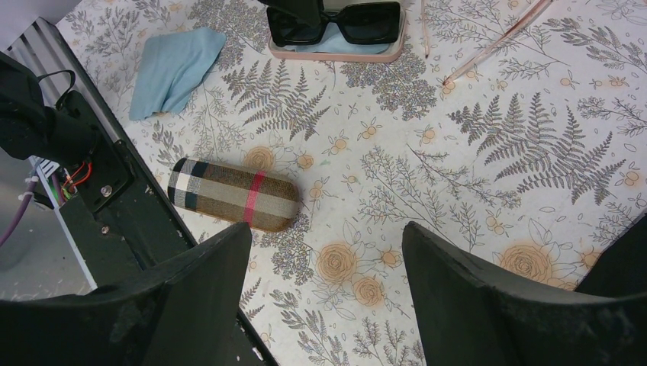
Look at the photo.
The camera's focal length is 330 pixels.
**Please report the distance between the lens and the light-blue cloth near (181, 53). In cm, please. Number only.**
45.6

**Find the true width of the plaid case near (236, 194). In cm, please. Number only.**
5.6

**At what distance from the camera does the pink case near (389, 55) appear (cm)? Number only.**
37.4

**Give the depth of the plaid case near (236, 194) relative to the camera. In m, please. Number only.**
0.338

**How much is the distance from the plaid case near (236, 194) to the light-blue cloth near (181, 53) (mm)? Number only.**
252

